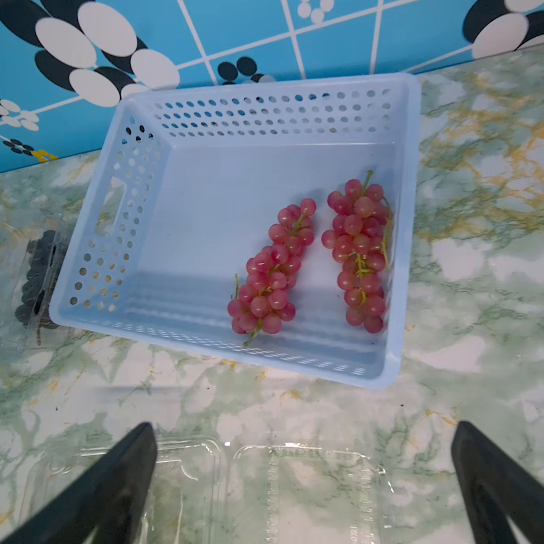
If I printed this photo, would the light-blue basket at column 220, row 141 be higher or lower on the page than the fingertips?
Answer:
Higher
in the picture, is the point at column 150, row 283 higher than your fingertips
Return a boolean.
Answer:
True
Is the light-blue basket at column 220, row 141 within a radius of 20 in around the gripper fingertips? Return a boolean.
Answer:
True
